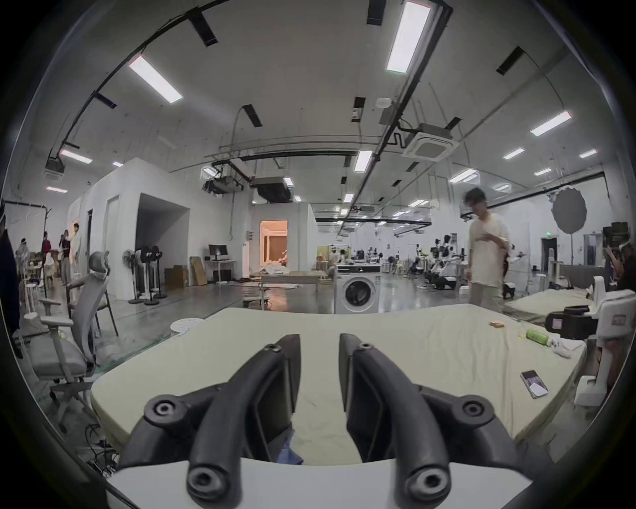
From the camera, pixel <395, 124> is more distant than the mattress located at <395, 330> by 2.13 m.
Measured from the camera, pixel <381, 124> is 5.07 m away.
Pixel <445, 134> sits 2.78 m from the camera.
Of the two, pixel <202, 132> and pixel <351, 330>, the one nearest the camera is pixel <351, 330>.
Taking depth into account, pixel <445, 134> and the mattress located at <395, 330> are 4.11 m apart.
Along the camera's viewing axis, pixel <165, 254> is 4.73 m out.
